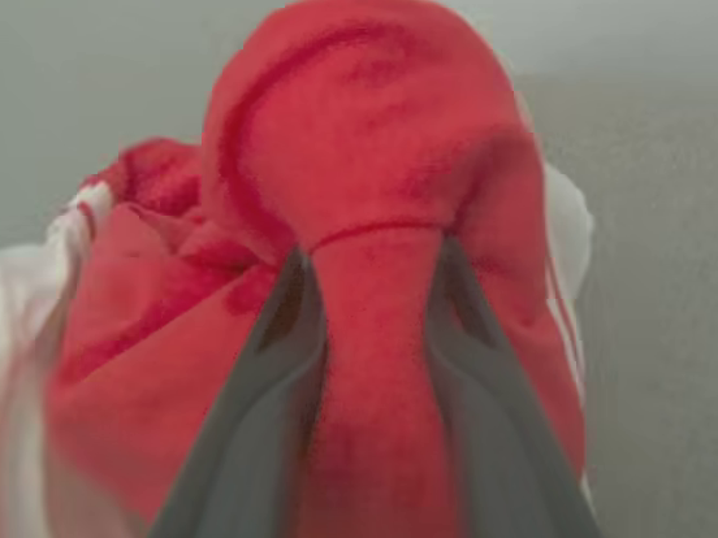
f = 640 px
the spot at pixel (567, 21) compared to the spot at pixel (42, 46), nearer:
spot at pixel (42, 46)
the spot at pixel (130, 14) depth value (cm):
47.5
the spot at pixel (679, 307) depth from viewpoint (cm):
26.4
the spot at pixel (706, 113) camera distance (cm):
33.0
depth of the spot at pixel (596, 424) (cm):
24.6
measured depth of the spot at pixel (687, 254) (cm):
27.8
